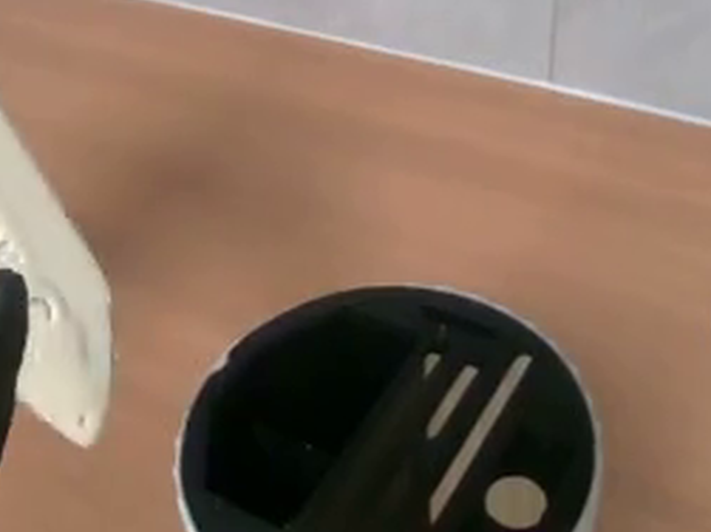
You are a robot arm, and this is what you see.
real distance the spot at pixel (x=182, y=213) to the spot at pixel (x=245, y=284): 11.2 cm.
camera range to the spot at pixel (x=182, y=213): 77.7 cm.
Euclidean the spot at pixel (x=162, y=134)–the spot at pixel (x=426, y=343): 58.5 cm.
the spot at pixel (x=332, y=60) distance from lens: 94.3 cm.
camera-to-spot at pixel (x=426, y=343) distance: 34.4 cm.
viewer distance to the spot at pixel (x=245, y=284): 70.3 cm.
front-most of the spot at pixel (x=601, y=97), the spot at pixel (x=465, y=485): The spot at pixel (x=465, y=485).
depth of the spot at pixel (x=162, y=134): 86.9 cm.
